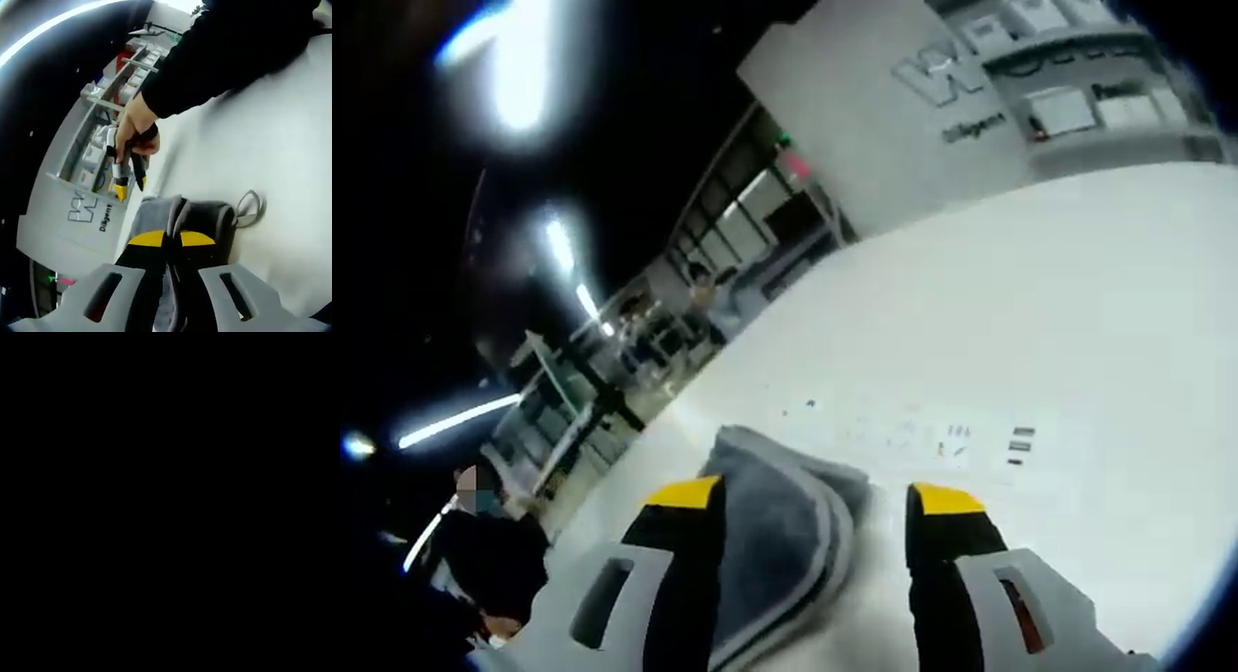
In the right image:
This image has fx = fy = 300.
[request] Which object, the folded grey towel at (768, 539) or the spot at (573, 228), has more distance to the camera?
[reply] The spot at (573, 228) sits farther back.
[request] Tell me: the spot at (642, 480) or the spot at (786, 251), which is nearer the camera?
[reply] I'd say the spot at (642, 480).
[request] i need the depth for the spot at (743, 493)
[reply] Roughly 18.7 centimeters.
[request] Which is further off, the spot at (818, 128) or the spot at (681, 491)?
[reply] The more distant is the spot at (818, 128).
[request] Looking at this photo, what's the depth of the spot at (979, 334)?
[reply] It's roughly 22.4 centimeters from the lens.
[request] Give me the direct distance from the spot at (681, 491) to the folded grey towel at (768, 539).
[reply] Roughly 9.0 centimeters.
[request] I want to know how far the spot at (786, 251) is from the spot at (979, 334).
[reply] That's roughly 231.0 centimeters.
